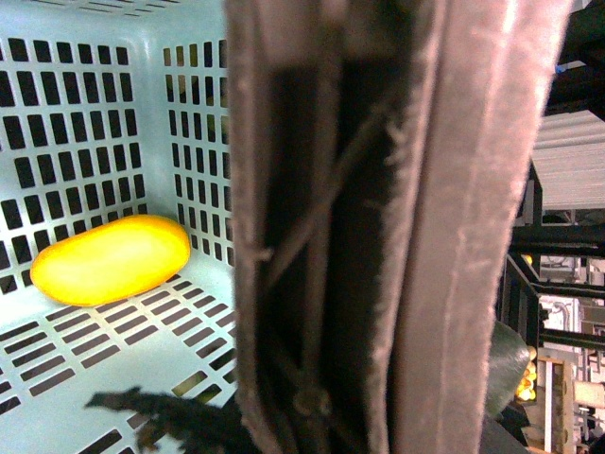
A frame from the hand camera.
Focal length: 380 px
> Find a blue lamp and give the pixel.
Can't see any blue lamp
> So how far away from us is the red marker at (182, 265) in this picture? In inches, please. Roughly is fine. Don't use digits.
No red marker in view
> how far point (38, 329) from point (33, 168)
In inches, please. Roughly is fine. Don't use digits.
Four inches
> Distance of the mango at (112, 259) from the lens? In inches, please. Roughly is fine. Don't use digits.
Eleven inches
